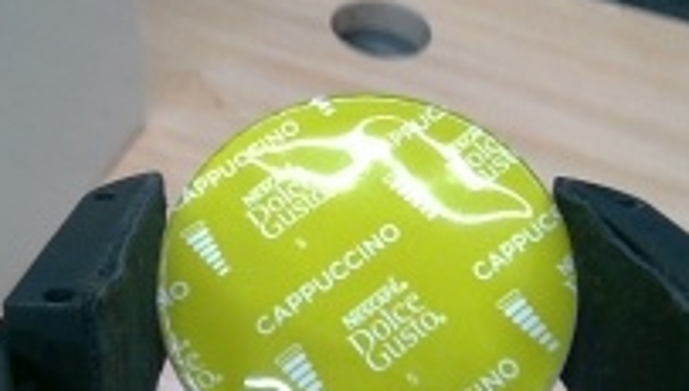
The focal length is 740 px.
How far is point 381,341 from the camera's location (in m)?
0.08

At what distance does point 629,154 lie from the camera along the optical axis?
32.6 cm

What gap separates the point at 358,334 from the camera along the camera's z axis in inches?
3.05

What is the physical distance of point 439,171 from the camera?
0.280 ft

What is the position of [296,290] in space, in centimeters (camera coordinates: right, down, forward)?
(-0.5, 1.0, 8.0)

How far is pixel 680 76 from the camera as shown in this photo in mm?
371

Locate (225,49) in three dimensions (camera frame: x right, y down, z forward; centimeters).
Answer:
(-5.5, -6.7, 33.5)

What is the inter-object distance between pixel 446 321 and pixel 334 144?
24 millimetres

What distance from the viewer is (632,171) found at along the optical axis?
318mm

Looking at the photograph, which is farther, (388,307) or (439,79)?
(439,79)

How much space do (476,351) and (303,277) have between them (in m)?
0.02

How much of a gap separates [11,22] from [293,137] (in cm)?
13.8

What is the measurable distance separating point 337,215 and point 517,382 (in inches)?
1.01

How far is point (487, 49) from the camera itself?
1.194 feet

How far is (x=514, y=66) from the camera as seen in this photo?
0.36m

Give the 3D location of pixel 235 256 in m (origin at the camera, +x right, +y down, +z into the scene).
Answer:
(-0.012, 0.007, 0.082)

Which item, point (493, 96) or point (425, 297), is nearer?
point (425, 297)

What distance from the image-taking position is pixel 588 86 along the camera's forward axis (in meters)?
0.35

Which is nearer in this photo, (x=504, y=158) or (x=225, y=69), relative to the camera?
(x=504, y=158)
